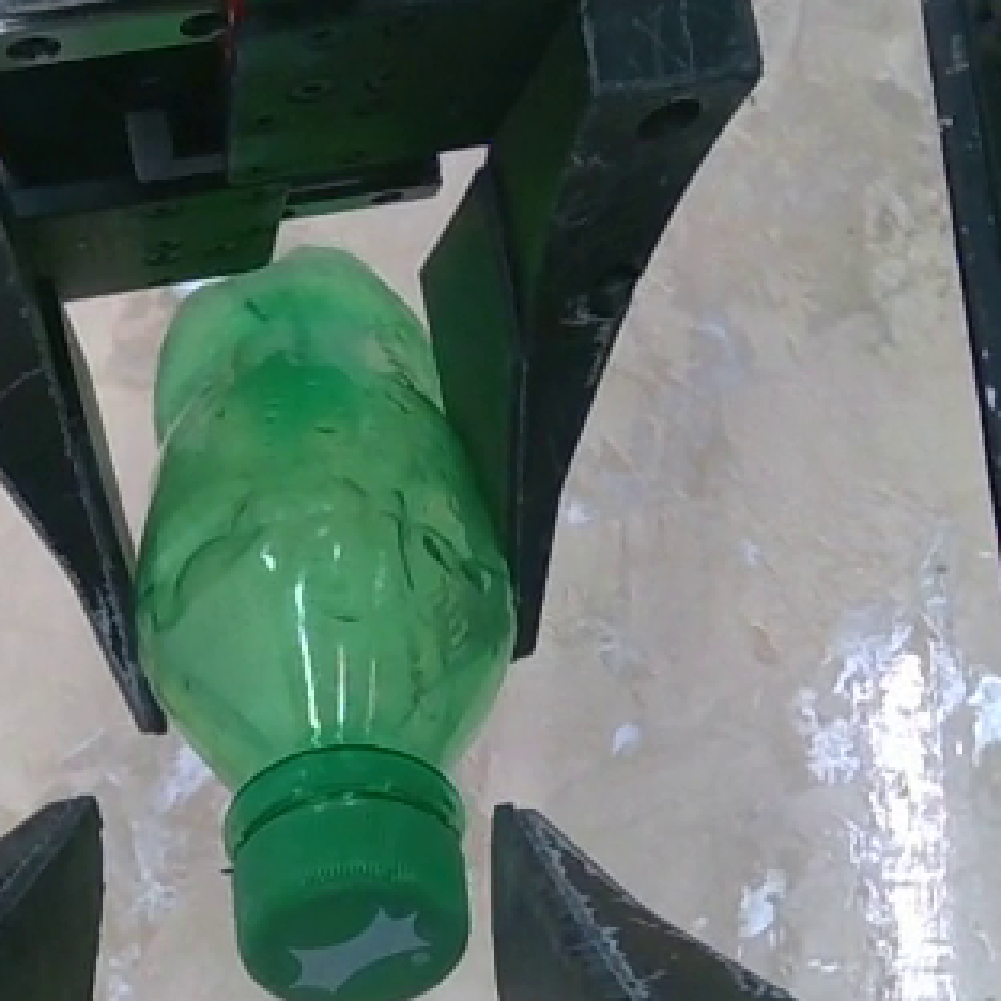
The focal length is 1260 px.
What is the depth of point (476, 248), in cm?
19.5
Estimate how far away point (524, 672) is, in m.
0.377
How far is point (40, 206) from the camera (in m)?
0.182
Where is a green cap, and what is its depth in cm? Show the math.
Position in the image: (344, 835)
Endpoints: (234, 887), (465, 870)
Apparent span = sqrt((465 - 234)^2 + (887 - 870)^2) = 232 px
Physical span: about 2.8 cm
Depth = focal length * physical span / apparent span = 1260 * 2.8 / 232 = 15.2 cm
